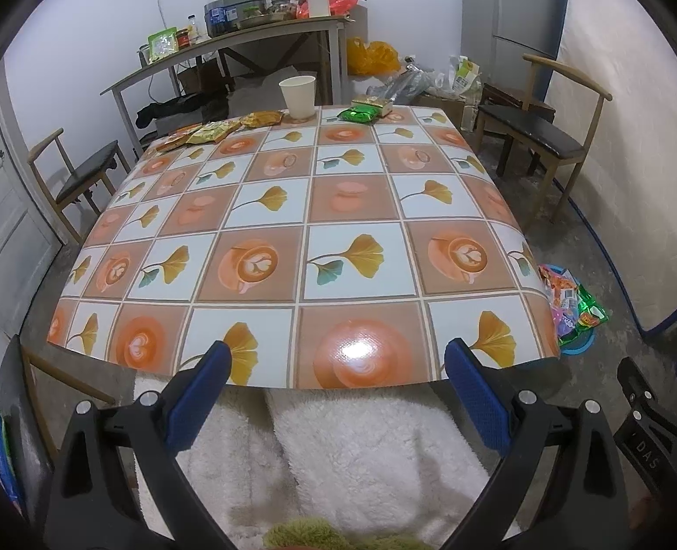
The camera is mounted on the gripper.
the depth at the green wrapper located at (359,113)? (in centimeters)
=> 45.2 cm
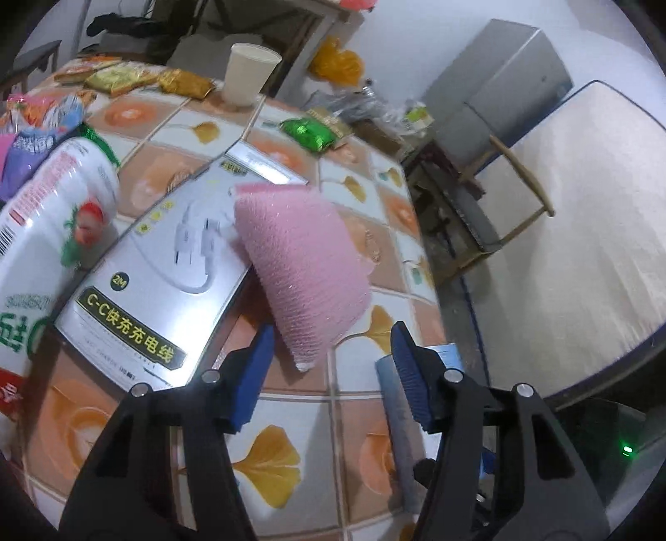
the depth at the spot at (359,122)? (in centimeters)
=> 124.1 cm
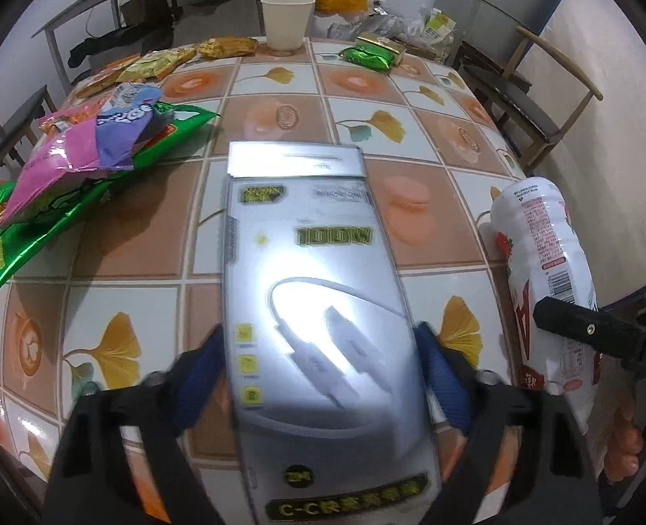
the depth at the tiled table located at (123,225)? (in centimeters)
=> 13.7 cm
